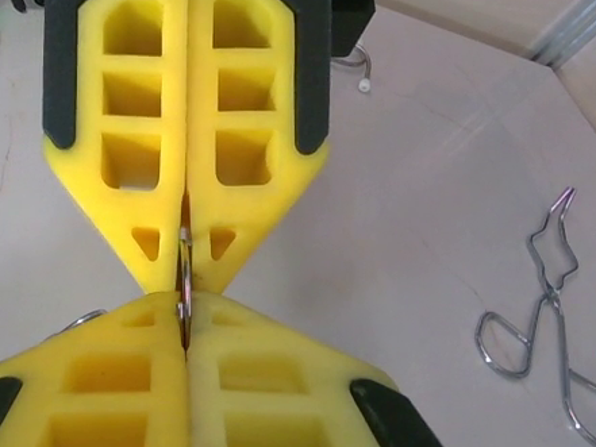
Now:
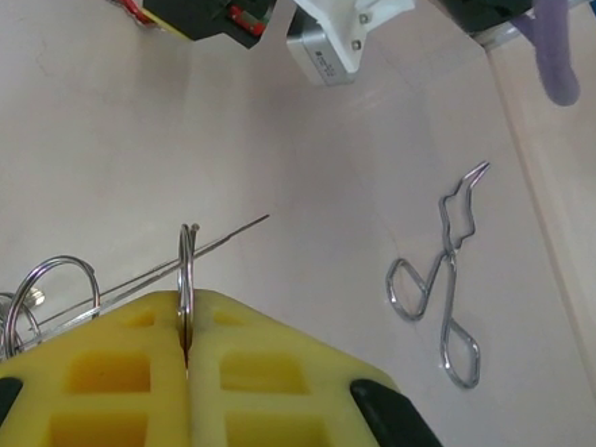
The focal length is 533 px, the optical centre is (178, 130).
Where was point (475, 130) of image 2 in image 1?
[556, 155]
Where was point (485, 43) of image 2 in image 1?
[551, 62]
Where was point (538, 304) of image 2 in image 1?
out of view
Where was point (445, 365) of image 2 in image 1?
[575, 425]
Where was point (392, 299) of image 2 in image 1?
[486, 359]
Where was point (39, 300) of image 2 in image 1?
hidden
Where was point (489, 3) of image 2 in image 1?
moved
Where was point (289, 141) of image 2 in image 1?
[334, 216]
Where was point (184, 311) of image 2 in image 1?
on the gripper
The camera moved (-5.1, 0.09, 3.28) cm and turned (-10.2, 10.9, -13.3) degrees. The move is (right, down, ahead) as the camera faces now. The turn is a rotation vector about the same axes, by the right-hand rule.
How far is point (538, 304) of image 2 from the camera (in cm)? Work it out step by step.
Match in image 1: out of view, so can't triangulate
Depth ≈ 51.9 cm
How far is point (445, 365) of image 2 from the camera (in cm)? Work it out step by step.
Match in image 1: (575, 425)
Lens distortion: small
Without the rotation = (575, 425) rotated by (10.2, -10.9, 13.3) degrees = (360, 347)
Shift in x = 360 − 445 = -85 px
Pixels from centre = 360 − 178 = 182 px
Depth = (focal length × move right − pixels from centre × move ahead) / shift = (533 × (-5.1) − 182 × 3.28) / (-85) = (-2718.3 − 596.96) / (-85) = -3315.26 / (-85) = 39.0 cm
